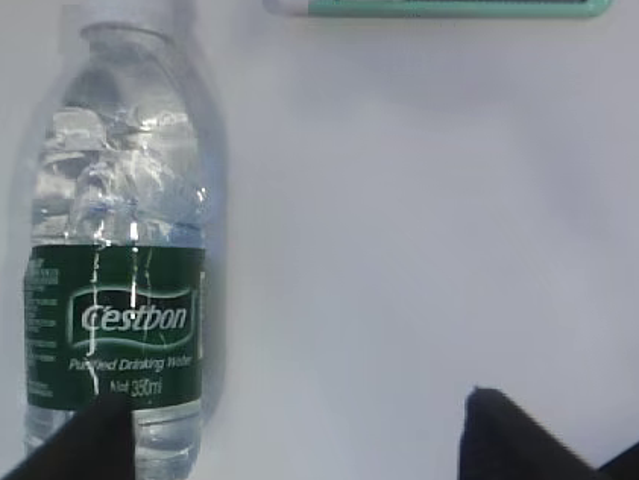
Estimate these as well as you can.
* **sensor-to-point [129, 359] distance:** 24 centimeters
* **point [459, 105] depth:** 30 centimeters
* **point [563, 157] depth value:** 30 centimeters
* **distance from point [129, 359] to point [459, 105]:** 16 centimeters
